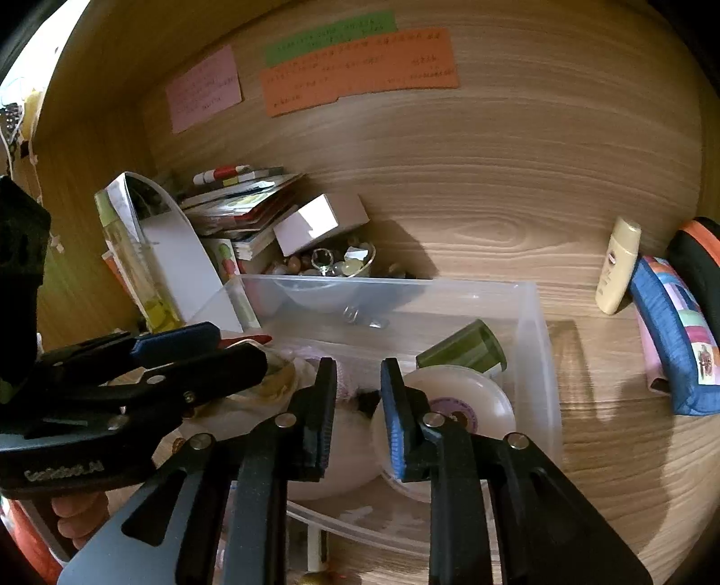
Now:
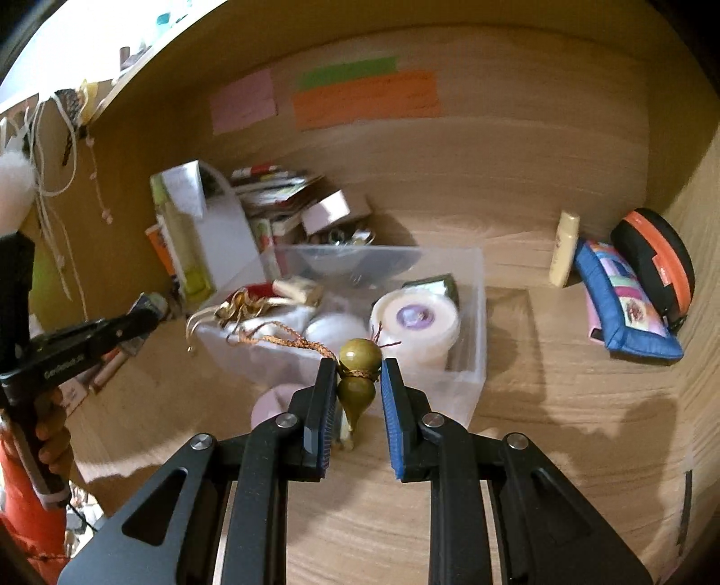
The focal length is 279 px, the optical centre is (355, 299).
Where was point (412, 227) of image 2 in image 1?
[424, 238]
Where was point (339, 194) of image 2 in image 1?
[322, 199]
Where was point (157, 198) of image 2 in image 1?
[104, 219]
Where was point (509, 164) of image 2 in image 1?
[552, 154]
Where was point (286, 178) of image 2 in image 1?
[252, 181]
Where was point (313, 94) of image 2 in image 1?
[285, 69]
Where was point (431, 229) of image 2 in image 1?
[449, 240]
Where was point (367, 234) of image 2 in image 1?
[364, 253]
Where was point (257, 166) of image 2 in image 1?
[222, 167]
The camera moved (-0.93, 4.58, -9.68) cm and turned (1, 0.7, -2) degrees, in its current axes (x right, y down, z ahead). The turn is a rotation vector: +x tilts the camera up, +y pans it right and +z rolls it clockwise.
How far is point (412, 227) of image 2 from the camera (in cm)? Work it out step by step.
In image 1: (424, 238)
Lens distortion: small
Without the rotation = (424, 238) rotated by (-1, -0.7, 2) degrees = (422, 246)
Shift in y = 246 − 227 = 19 px
Pixels from centre = 246 − 299 = -53 px
Depth = (focal length × move down − pixels from centre × move ahead) / shift = (279 × 4.58 − (-53) × (-9.68)) / 19 = (1277.82 − 513.04) / 19 = 764.78 / 19 = 40.3 cm
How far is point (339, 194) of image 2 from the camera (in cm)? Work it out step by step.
In image 1: (322, 199)
Lens distortion: small
Without the rotation = (322, 199) rotated by (-1, -0.7, 2) degrees = (322, 203)
Shift in x = 322 − 339 = -17 px
Pixels from centre = 322 − 355 = -33 px
Depth = (focal length × move right − pixels from centre × move ahead) / shift = (279 × (-0.93) − (-33) × (-9.68)) / (-17) = (-259.47 − 319.44) / (-17) = -578.91 / (-17) = 34.1 cm
